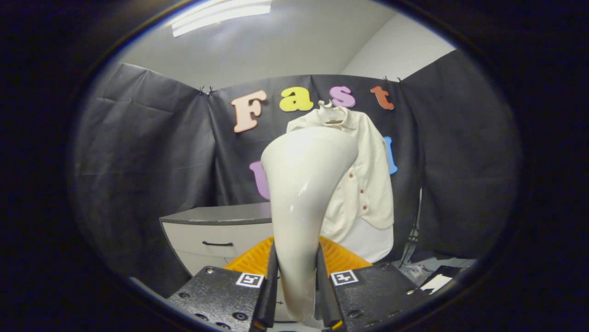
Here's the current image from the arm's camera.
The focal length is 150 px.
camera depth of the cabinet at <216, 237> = 36.7 cm
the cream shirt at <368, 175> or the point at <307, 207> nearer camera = the point at <307, 207>
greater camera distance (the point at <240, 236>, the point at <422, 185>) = the point at <422, 185>
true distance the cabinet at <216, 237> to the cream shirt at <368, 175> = 58.9 cm
